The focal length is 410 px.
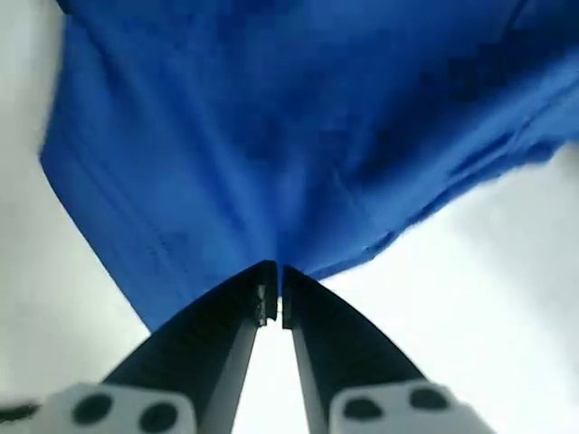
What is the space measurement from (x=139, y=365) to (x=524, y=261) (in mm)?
163

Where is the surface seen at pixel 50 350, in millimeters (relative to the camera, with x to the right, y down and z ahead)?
(-113, 61, 186)

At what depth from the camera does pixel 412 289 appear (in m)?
0.183

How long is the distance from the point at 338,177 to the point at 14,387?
181mm

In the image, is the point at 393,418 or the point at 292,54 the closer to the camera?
the point at 393,418

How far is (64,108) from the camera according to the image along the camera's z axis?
150 millimetres

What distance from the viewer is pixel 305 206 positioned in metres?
0.163

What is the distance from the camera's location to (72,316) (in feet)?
0.593

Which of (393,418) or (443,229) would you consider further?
(443,229)

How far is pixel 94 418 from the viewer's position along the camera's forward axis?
0.068 meters

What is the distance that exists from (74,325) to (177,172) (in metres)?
0.087

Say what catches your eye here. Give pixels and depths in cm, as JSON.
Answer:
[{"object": "blue shirt", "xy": [272, 136], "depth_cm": 15.7}]

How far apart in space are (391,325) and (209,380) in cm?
12.4

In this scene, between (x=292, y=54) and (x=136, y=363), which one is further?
(x=292, y=54)

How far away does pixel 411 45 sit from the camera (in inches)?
5.84

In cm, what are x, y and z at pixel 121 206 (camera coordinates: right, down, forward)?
(-7.1, -0.4, 16.4)

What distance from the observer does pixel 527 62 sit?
14.8 cm

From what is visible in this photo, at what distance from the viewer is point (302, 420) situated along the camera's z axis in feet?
0.680
